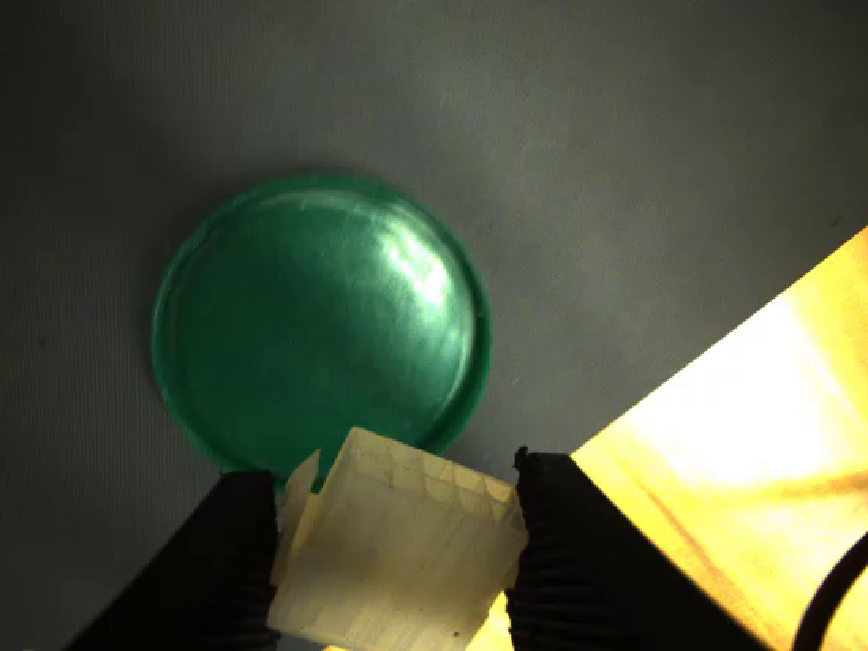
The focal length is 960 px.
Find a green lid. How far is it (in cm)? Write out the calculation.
Position in the image: (320, 312)
Edge pixels: (151, 359), (482, 289)
Apparent size = √((482 - 151)² + (359 - 289)²) = 338 px
Real size ≈ 7.0 cm
Depth = focal length × real size / apparent size = 960 × 7.0 / 338 = 19.9 cm
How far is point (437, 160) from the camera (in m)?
0.19
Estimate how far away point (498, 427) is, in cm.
21.6
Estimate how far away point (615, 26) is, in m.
0.19
